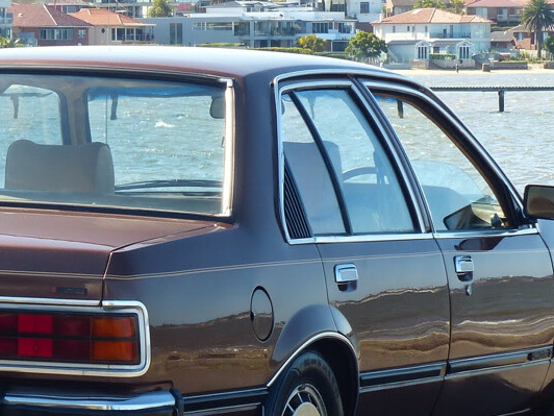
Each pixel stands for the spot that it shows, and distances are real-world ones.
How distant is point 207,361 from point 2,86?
1413 mm

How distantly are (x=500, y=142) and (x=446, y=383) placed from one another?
204 feet

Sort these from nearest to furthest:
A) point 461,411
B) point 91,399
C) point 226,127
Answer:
1. point 91,399
2. point 226,127
3. point 461,411

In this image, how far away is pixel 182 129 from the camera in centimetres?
564

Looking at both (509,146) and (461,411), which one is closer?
(461,411)

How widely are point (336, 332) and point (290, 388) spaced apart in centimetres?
29

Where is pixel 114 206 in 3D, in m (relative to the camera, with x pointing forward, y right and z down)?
(5.14, -0.49, 0.00)

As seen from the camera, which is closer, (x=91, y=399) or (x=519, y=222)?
(x=91, y=399)

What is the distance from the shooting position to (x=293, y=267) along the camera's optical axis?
522cm

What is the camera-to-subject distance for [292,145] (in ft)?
18.4

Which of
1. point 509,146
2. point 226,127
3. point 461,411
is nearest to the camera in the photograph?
point 226,127

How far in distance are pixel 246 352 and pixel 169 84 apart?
3.38ft

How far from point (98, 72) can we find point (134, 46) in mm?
575

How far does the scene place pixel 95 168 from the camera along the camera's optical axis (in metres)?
5.33

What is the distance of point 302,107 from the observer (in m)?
5.73

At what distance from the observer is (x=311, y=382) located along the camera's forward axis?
5.30m

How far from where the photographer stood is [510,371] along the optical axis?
6554 mm

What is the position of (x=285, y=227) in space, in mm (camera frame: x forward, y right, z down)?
(5268, 27, 60)

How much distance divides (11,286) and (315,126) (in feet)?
5.02

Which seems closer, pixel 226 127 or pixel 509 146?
pixel 226 127

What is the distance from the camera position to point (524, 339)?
6615 mm

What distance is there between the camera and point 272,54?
6037 millimetres

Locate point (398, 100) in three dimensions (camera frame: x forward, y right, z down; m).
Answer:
(6.53, 0.45, -0.40)
